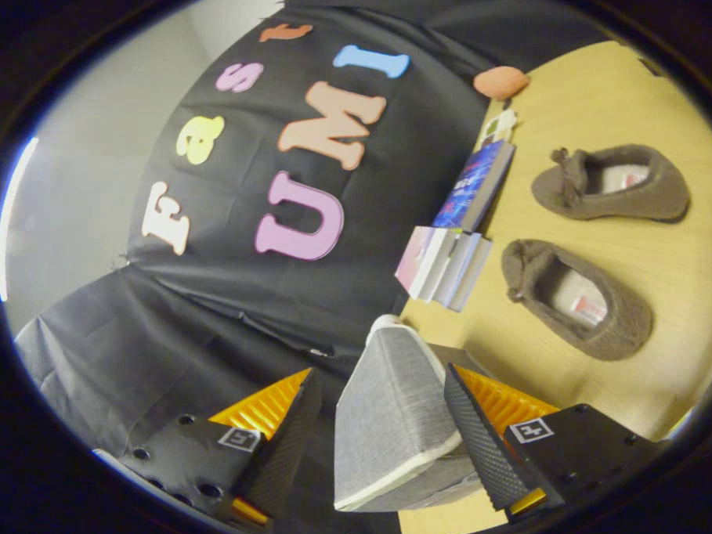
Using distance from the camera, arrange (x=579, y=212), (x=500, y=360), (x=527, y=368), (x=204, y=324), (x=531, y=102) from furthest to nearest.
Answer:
1. (x=204, y=324)
2. (x=531, y=102)
3. (x=500, y=360)
4. (x=527, y=368)
5. (x=579, y=212)

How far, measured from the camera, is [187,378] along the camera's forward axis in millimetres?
645

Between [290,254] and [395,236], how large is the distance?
0.38 m

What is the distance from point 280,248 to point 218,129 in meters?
0.65

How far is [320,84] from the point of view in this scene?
0.75 meters

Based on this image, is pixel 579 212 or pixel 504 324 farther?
pixel 504 324

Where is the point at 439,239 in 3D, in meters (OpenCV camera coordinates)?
(0.164, -0.064, 0.489)

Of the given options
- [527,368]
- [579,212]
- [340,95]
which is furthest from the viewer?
[340,95]

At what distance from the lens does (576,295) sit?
212 mm

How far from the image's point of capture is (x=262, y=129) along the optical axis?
0.80m

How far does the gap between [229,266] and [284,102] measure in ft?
2.52

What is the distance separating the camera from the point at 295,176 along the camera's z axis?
84.6cm

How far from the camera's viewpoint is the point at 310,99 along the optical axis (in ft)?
2.51

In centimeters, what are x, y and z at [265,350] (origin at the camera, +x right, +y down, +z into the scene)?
(-33.9, 34.8, 86.5)

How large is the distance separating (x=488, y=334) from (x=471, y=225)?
0.828ft

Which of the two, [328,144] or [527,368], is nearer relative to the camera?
[527,368]

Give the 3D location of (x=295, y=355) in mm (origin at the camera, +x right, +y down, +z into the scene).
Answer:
(-230, 374, 885)

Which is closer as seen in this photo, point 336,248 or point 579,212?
point 579,212

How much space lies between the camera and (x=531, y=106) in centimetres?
41.3

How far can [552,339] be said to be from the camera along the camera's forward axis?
8.84 inches

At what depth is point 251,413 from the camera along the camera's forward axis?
8.6cm

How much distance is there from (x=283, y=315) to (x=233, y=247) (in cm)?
35.8

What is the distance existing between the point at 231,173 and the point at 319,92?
19.16 inches
